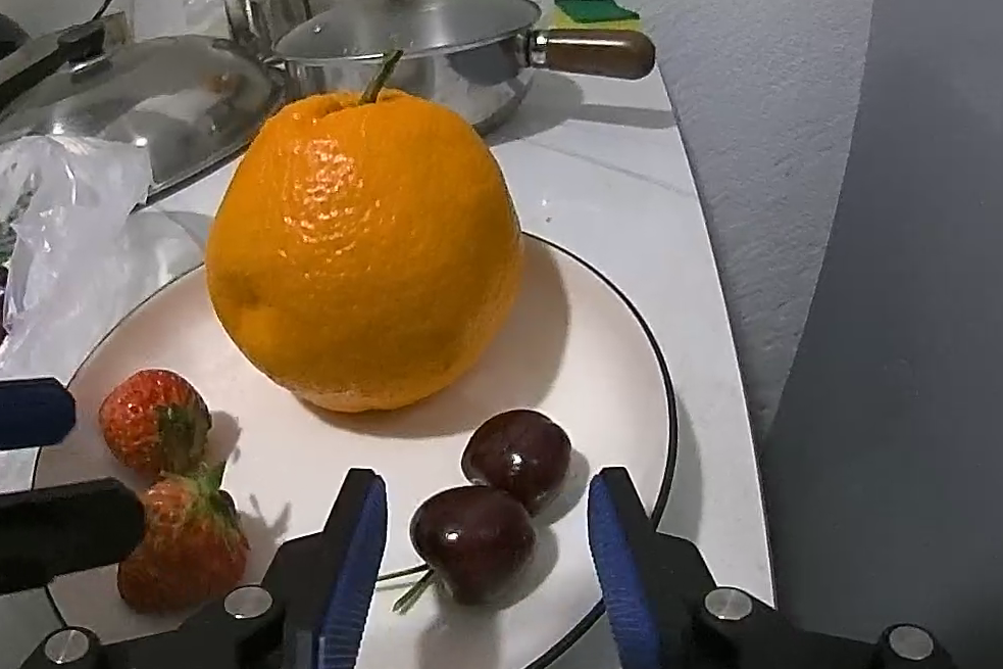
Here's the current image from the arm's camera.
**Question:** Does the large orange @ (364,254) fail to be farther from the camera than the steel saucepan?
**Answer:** Yes

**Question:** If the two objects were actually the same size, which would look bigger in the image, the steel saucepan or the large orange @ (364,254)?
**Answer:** The large orange

